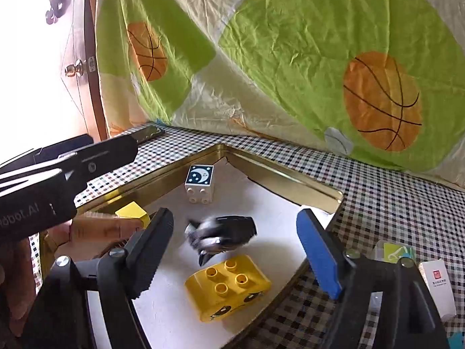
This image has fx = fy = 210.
1. When rendering a z-buffer whose values increase with distance from the camera, which has the smaller value, the green packet @ (395, 252) or the white moon block @ (200, 182)?
the green packet
2. Scanning the image right to left, which of the yellow studded block @ (228, 287) or the green packet @ (395, 252) would the arm reach last?
the yellow studded block
3. If I stand where the camera is, which way do I move my hand to go from the green packet @ (395, 252) to the yellow studded block @ (228, 287), right or left?
left
4. After rotating the image 180 degrees, would the white moon block @ (200, 182) be shown higher than the green packet @ (395, 252)?
no
5. If someone wrongly assumed the white moon block @ (200, 182) and the green packet @ (395, 252) were equally far from the camera, would they underestimate or overestimate how big the green packet @ (395, 252) is compared with the white moon block @ (200, 182)?
overestimate
